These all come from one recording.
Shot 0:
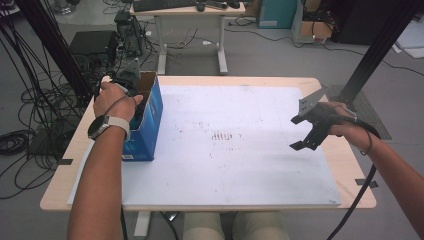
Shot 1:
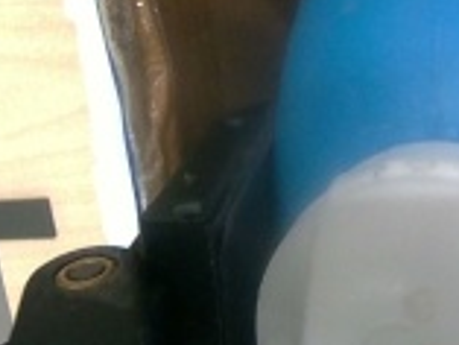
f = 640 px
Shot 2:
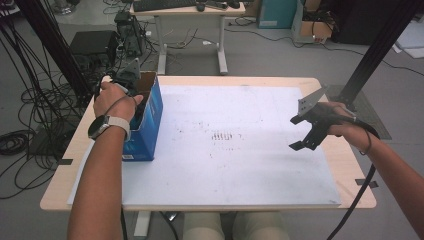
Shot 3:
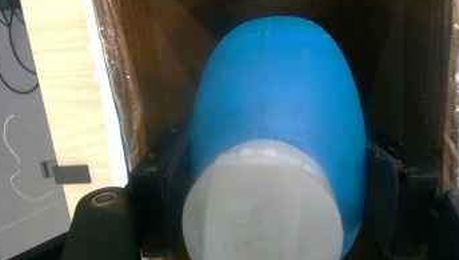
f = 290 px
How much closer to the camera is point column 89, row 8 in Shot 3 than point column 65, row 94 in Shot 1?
2.0 inches
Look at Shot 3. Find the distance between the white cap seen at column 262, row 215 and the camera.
2.4 inches
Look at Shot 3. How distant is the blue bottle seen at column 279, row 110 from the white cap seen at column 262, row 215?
1.1 inches
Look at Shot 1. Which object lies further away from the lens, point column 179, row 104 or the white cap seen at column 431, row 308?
point column 179, row 104
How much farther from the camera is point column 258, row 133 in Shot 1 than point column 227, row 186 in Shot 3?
1.1 inches
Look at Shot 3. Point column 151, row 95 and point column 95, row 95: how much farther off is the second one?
7.7 inches
